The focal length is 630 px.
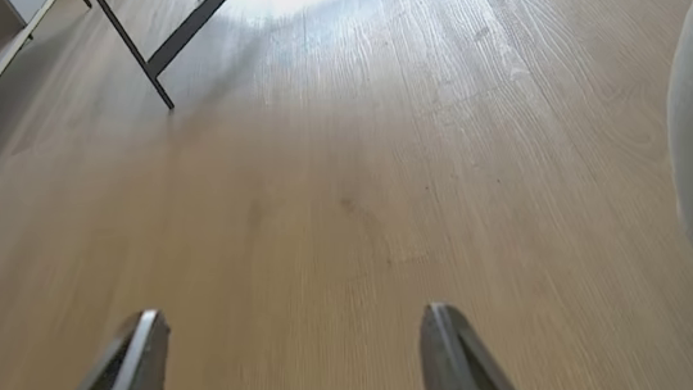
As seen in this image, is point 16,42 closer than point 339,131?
No

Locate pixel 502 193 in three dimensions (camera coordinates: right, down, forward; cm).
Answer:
(19.2, -0.1, 80.7)

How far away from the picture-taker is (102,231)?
116.8 centimetres

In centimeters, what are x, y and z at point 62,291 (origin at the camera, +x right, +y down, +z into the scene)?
(-50.2, 17.2, 107.3)

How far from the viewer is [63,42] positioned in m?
2.289

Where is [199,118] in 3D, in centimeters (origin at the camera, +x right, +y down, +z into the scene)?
(-31.3, -16.2, 133.4)

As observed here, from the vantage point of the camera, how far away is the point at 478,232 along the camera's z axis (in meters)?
0.775

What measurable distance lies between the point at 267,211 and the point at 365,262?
235 millimetres

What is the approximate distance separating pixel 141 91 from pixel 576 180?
1.160m

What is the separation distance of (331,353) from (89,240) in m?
0.649

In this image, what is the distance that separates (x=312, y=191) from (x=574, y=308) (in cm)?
44.8

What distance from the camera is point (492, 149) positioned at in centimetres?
87.4

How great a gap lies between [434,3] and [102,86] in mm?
996

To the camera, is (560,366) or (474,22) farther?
(474,22)

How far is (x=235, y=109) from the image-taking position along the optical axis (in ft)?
4.214

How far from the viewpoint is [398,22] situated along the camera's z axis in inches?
49.48

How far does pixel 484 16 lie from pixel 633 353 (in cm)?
70.7

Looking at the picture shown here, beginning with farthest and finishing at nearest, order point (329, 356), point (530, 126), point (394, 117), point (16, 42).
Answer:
point (16, 42) > point (394, 117) > point (530, 126) > point (329, 356)

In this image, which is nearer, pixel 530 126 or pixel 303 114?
pixel 530 126

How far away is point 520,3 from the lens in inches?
43.78

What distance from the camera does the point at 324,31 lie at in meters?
1.372

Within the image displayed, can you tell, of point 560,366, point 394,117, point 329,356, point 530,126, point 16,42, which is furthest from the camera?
point 16,42

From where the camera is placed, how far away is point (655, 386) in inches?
22.15
